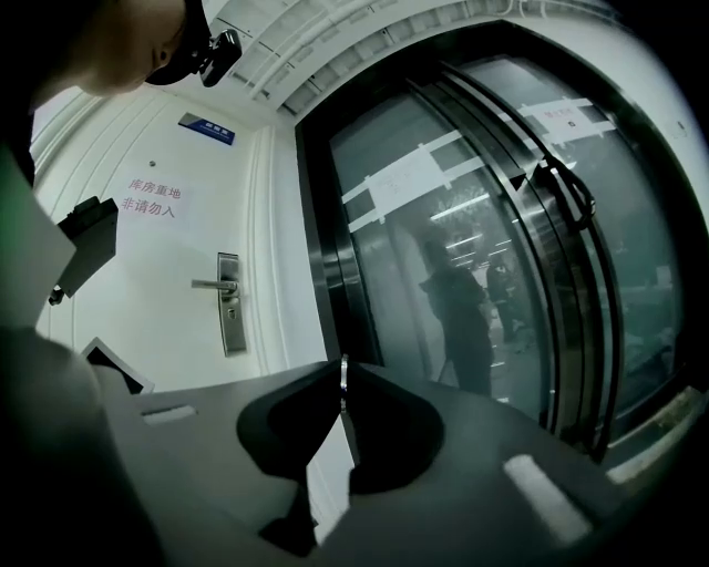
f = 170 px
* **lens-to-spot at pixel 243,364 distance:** 43.2 centimeters.
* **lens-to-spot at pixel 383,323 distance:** 66.7 centimeters.
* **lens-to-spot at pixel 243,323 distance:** 46.7 centimeters.
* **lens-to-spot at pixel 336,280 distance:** 75.8 centimeters.
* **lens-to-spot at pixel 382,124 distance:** 73.2 centimeters.
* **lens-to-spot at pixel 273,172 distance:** 71.8 centimeters.
